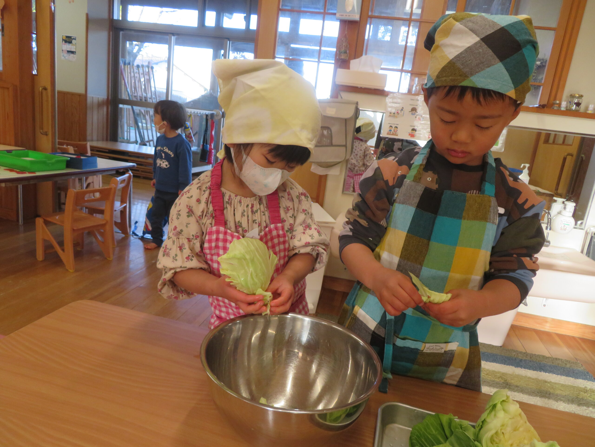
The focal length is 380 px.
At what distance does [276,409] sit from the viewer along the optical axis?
54 centimetres

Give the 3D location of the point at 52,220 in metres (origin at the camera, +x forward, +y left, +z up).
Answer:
(3.23, 2.09, 0.02)

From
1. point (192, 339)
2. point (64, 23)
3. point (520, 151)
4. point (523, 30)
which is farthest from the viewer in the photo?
point (64, 23)

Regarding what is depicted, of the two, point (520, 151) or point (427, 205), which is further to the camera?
point (520, 151)

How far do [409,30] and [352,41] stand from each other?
0.45 meters

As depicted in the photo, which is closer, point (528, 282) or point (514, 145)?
point (528, 282)

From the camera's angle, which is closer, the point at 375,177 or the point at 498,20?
the point at 498,20

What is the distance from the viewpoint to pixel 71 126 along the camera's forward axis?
7.32 meters

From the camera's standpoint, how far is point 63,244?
377 centimetres

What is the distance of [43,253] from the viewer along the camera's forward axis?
3322mm

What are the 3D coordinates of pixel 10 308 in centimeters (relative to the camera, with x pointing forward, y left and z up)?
(251, 190, -56)

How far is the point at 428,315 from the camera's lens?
948mm

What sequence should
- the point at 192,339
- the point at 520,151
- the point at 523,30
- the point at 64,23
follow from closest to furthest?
the point at 523,30
the point at 192,339
the point at 520,151
the point at 64,23

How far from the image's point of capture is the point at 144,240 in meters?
4.10

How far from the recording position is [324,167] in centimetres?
310

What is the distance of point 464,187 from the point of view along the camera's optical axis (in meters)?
0.95

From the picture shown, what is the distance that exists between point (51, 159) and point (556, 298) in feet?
13.2

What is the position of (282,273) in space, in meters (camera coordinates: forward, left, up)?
(1.07, 0.04, -0.14)

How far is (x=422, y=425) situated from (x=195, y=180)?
2.80 feet

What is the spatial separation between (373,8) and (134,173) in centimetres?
560

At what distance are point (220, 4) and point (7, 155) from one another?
513 centimetres

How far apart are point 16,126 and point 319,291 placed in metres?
3.55

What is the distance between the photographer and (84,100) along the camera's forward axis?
23.7 feet
